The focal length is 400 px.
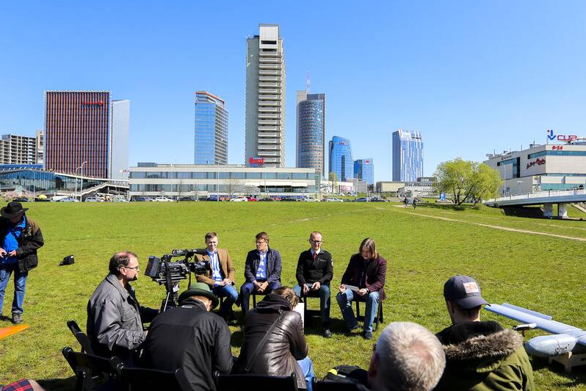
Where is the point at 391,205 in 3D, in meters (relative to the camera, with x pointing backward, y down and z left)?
(-60.78, 1.62, -15.22)

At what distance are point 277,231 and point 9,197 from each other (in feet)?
253

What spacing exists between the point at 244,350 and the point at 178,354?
1.98ft

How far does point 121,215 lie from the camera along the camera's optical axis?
36.6 m

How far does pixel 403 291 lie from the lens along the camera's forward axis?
9904mm

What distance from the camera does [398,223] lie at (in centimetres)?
3063

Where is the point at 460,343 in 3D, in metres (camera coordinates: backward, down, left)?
(-2.59, 0.99, -1.12)

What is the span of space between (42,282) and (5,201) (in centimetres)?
5793

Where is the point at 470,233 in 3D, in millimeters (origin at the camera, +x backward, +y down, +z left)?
(-24036, 2348, -10856)

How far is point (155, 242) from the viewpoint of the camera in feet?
70.1

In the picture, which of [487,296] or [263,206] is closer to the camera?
[487,296]

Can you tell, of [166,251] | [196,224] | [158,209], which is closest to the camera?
[166,251]

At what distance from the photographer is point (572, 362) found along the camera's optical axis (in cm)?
512

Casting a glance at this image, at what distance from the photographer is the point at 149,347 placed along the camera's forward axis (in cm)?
320

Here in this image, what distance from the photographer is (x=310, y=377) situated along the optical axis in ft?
13.3

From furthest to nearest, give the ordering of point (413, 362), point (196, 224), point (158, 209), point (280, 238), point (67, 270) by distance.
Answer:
point (158, 209) → point (196, 224) → point (280, 238) → point (67, 270) → point (413, 362)

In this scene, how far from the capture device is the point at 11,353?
228 inches

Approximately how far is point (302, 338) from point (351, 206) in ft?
162

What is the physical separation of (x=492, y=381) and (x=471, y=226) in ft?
92.4

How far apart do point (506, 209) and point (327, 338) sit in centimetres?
6510

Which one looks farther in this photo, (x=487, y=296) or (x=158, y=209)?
(x=158, y=209)

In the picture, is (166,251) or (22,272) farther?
(166,251)

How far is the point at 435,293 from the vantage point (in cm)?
967
